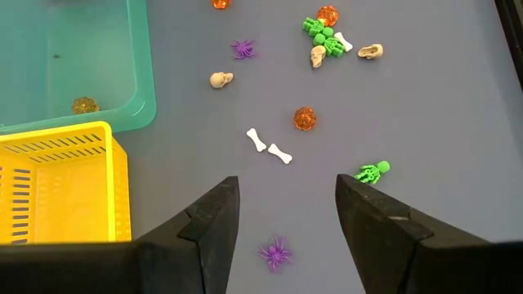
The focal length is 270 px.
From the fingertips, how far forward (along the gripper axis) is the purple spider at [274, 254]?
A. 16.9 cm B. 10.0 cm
B
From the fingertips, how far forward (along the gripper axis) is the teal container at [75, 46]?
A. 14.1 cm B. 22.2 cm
B
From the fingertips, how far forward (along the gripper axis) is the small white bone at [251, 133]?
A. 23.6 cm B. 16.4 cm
B
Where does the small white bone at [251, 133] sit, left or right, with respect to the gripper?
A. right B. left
B
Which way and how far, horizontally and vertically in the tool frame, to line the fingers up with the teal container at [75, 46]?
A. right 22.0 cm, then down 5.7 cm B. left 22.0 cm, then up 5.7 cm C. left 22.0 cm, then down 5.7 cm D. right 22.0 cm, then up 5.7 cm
B
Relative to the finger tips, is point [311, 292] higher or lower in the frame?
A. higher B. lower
B
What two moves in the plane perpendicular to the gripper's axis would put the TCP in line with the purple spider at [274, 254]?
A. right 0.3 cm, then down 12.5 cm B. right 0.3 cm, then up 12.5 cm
A
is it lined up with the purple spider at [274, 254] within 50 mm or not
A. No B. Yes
A
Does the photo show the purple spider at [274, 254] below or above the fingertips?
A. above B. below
B
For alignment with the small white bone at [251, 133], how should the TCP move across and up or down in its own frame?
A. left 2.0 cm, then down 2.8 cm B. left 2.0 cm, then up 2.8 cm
A
